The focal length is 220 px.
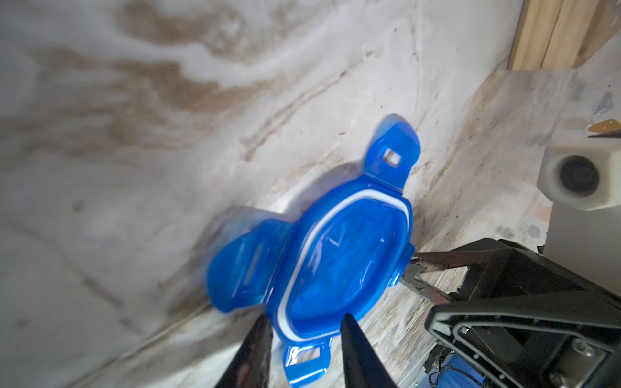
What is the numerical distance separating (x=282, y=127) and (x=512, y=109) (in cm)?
19.2

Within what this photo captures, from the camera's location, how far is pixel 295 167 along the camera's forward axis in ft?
0.242

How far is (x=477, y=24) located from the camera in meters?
0.100

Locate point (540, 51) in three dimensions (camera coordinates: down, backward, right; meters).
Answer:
(-0.075, -0.116, 0.124)

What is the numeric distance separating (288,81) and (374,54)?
0.035 m

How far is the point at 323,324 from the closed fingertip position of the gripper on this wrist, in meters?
0.013

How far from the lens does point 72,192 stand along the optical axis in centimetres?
4.5

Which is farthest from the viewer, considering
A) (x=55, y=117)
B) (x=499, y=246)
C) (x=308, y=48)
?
(x=499, y=246)

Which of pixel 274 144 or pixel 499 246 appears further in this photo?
pixel 499 246

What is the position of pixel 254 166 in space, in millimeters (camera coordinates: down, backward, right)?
(-10, -66, -16)

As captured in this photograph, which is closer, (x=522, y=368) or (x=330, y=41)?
(x=330, y=41)

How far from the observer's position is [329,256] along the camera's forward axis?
9.4 cm

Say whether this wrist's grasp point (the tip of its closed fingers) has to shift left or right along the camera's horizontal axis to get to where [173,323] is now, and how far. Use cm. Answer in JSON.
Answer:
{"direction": "left", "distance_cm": 4.3}

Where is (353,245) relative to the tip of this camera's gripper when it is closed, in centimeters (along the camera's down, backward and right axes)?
(-3.1, -0.5, 2.1)

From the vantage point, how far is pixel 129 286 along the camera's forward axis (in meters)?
0.058

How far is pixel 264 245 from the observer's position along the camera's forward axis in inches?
3.03

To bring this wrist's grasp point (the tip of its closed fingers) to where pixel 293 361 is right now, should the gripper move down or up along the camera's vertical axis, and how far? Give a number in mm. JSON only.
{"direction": "down", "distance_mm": 28}

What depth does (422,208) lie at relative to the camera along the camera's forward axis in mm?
141

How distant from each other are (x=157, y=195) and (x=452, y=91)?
0.435ft

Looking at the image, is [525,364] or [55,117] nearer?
[55,117]

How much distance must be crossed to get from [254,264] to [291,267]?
14 mm

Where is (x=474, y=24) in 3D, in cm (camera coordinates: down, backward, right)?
(-7.5, -9.9, 7.6)

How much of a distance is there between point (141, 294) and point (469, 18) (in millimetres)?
157

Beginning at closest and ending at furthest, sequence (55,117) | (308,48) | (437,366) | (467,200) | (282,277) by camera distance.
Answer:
(55,117) < (308,48) < (282,277) < (467,200) < (437,366)

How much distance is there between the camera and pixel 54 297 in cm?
5.0

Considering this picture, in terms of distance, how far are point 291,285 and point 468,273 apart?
0.503 ft

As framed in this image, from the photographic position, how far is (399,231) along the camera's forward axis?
111 millimetres
